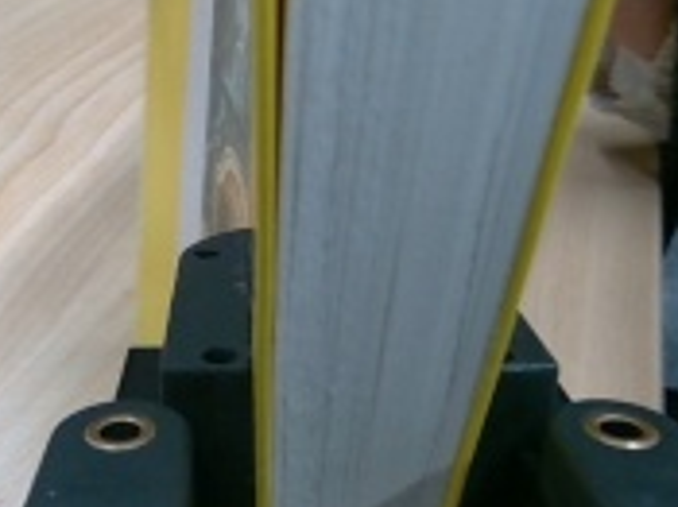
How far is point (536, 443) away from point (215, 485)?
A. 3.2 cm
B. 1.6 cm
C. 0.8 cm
A.
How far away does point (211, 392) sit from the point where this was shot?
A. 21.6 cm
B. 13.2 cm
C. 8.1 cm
C.
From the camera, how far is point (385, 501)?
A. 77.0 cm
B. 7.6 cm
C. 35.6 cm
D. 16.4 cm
B.
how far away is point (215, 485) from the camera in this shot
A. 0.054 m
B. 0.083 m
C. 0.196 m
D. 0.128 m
B.
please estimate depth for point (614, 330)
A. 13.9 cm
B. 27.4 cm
B.
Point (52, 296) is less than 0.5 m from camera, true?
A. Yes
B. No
A.
